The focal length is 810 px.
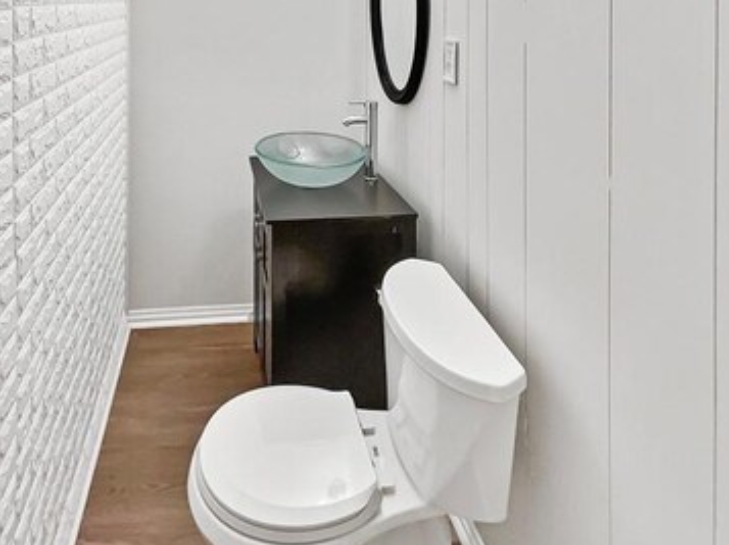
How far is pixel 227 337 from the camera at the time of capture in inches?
147

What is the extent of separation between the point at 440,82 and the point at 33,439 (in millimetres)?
1499

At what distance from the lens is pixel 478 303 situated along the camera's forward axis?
214 centimetres

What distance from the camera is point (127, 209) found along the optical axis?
365 cm

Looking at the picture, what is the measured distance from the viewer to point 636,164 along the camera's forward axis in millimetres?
1311

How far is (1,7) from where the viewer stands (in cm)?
143

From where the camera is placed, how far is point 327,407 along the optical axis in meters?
2.03

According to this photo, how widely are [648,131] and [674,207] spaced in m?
0.13

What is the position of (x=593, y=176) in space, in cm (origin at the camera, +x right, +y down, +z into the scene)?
(39, -17, 146)

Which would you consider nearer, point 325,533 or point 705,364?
point 705,364

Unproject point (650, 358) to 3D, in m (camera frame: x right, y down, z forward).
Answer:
(0.43, 0.13, 1.31)

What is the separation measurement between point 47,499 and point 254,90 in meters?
2.29

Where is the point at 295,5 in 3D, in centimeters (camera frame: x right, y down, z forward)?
(-32, -124, 370)

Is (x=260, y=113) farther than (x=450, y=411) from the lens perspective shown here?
Yes

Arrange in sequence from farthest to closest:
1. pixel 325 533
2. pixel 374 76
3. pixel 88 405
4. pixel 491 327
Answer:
1. pixel 374 76
2. pixel 88 405
3. pixel 491 327
4. pixel 325 533

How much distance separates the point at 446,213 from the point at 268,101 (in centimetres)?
161

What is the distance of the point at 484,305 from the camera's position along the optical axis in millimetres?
2100

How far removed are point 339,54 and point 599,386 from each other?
2649 mm

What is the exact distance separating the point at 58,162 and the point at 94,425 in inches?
41.8

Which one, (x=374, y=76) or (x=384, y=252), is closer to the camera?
(x=384, y=252)

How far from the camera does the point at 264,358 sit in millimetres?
3009

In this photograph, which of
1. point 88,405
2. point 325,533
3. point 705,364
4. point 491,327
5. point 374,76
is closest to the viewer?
point 705,364

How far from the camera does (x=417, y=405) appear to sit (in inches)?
69.9
